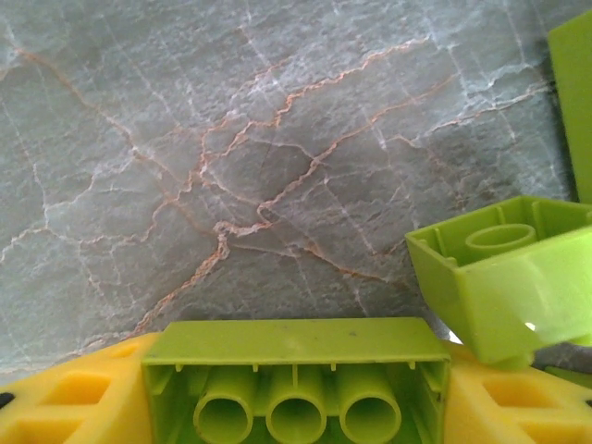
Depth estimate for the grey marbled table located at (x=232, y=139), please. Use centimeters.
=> It's roughly 9.0 centimeters from the lens.
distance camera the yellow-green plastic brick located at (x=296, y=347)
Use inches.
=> 3.1 inches, roughly.
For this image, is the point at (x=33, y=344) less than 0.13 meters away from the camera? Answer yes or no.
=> yes
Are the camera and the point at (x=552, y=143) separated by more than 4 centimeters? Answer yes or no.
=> yes
